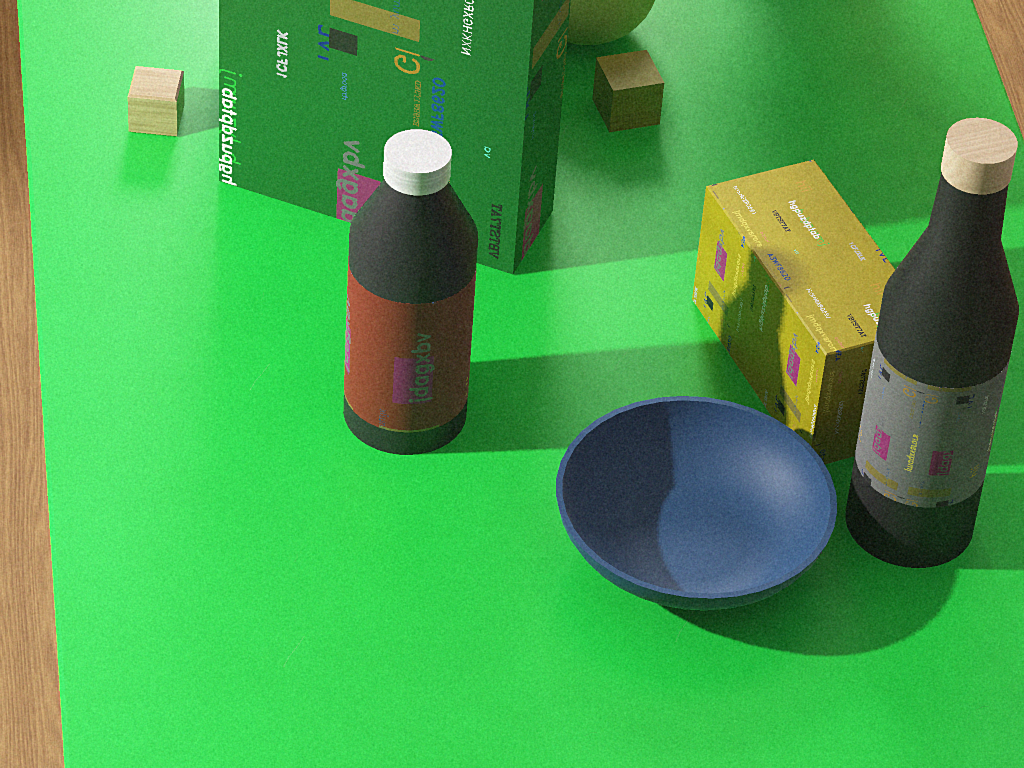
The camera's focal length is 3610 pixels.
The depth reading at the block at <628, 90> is 185 cm.
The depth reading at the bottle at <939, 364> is 157 cm.
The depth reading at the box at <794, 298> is 167 cm.
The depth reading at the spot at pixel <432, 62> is 172 cm.
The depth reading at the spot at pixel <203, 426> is 170 cm.
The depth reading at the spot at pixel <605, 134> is 187 cm.
